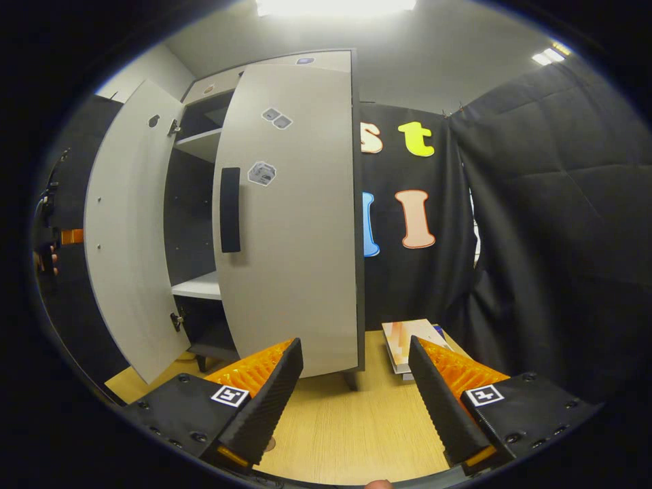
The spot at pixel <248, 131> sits 0.33 m from the camera.
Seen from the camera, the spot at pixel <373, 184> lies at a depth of 0.93 m.
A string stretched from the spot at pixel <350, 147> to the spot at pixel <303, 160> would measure 0.10 m.
